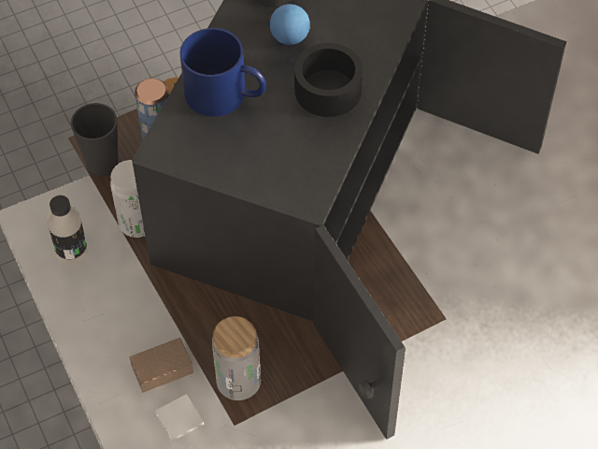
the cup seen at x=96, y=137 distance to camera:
2.28 metres.
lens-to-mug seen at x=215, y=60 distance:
2.04 metres.
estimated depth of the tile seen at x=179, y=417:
2.04 metres.
